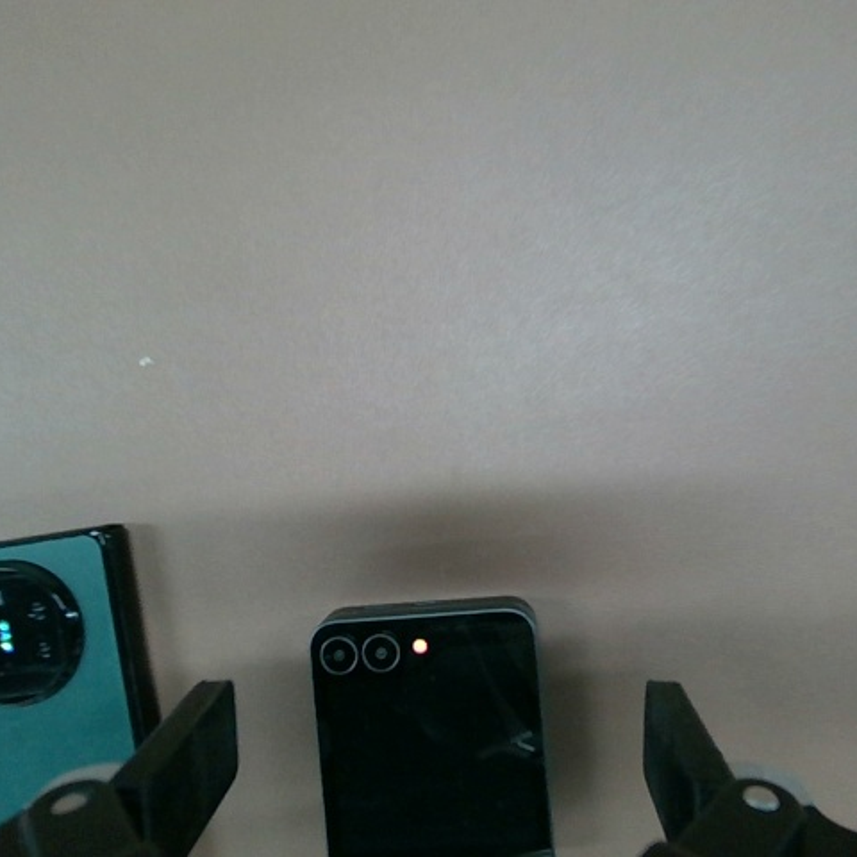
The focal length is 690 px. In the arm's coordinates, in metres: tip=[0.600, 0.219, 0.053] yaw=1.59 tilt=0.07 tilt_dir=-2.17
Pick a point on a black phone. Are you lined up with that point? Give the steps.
Black phone: pixel (429, 688)
Going straight down, the gripper lands at: (460, 629)
Gap right in the picture: about -0.010 m
Gap up in the picture: about -0.017 m
Picture right, in the arm's axes = (cos(yaw), sin(yaw)) = (cos(1.59), sin(1.59)) = (-0.019, 1.000)
Picture up, in the arm's axes = (-sin(yaw), cos(yaw)) = (-1.000, -0.019)
Move = gap right * picture right + gap up * picture up = -0.010 * (-0.019, 1.000) + (-0.017) * (-1.000, -0.019) = (0.017, -0.010) m
Goal = tip + move = (0.600, 0.219) + (0.017, -0.010) = (0.617, 0.209) m
Distance to move = sqrt(0.017^2 + (-0.010)^2) = 0.01972 m
Lined up (within 0.02 m)? 0.01972 < 0.02, so yes
